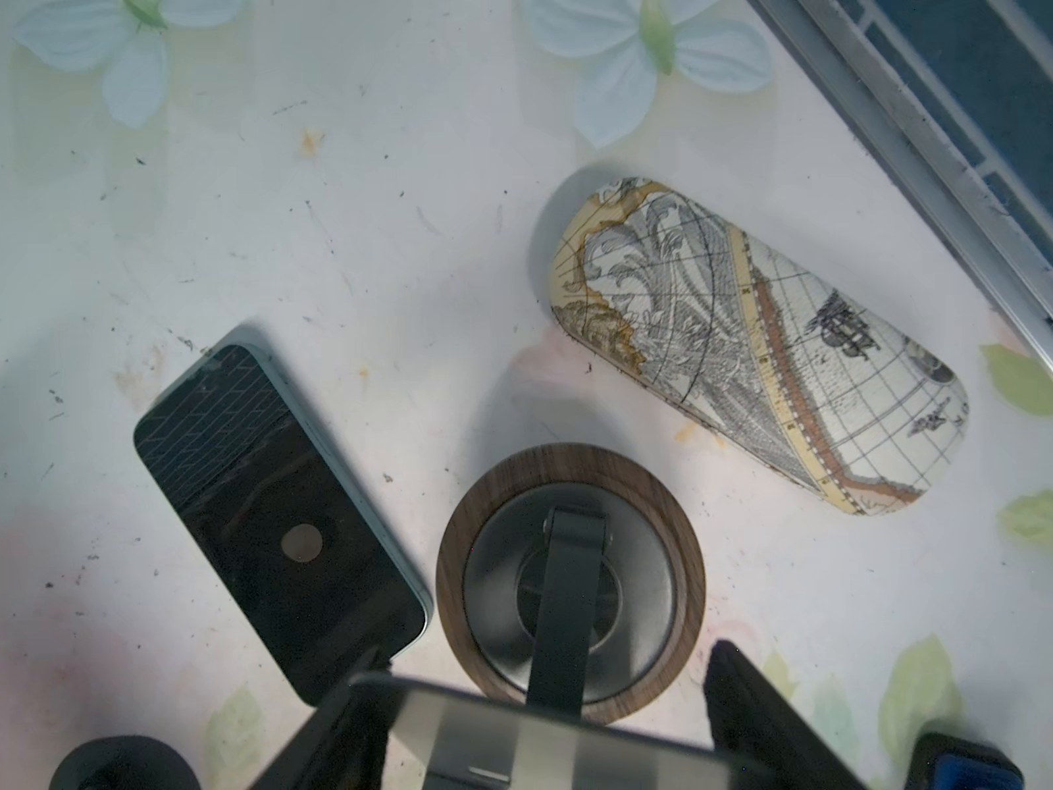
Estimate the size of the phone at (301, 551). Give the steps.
Real size ≈ 14.1 cm
Edge pixels: (185, 377), (367, 649)
Size in the image = √((367 - 185)² + (649 - 377)²) = 327 px
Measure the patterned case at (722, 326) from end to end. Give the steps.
Real size ≈ 15.6 cm
Edge pixels: (568, 228), (944, 469)
Size in the image = √((944 - 568)² + (469 - 228)²) = 447 px
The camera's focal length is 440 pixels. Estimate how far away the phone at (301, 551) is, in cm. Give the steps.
Distance = focal length · real size / size in the image = 440 · 14.1 / 327 = 19.0 cm
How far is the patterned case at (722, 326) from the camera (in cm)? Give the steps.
Distance = focal length · real size / size in the image = 440 · 15.6 / 447 = 15.4 cm
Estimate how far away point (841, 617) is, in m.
0.187
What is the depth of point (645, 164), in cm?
19.3
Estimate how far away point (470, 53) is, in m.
0.200
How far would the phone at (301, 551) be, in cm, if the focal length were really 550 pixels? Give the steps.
Distance = focal length · real size / size in the image = 550 · 14.1 / 327 = 23.7 cm
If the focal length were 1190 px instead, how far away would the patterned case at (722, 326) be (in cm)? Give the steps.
Distance = focal length · real size / size in the image = 1190 · 15.6 / 447 = 41.5 cm
